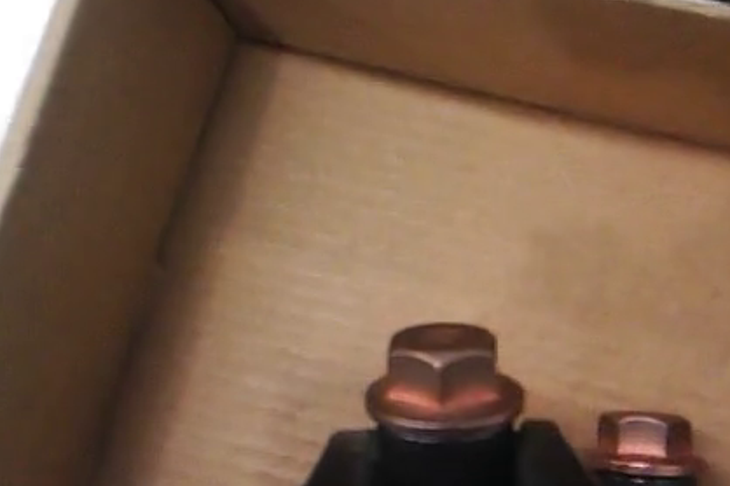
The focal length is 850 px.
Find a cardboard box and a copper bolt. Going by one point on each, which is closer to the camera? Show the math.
Cardboard box: pixel (303, 135), depth ≈ 18.3 cm
Copper bolt: pixel (648, 444), depth ≈ 15.3 cm
Comparison: 15.3 < 18.3
Closer: copper bolt
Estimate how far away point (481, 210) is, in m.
0.179
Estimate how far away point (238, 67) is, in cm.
18.7
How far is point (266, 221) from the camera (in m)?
0.180
